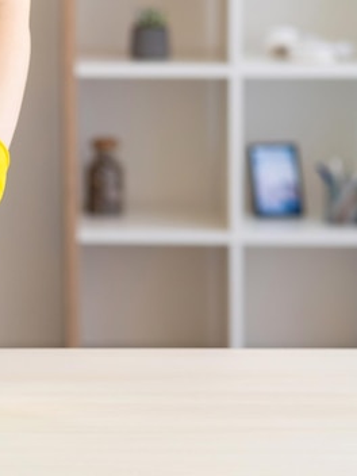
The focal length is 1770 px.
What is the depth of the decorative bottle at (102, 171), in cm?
413.1
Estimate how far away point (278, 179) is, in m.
4.16
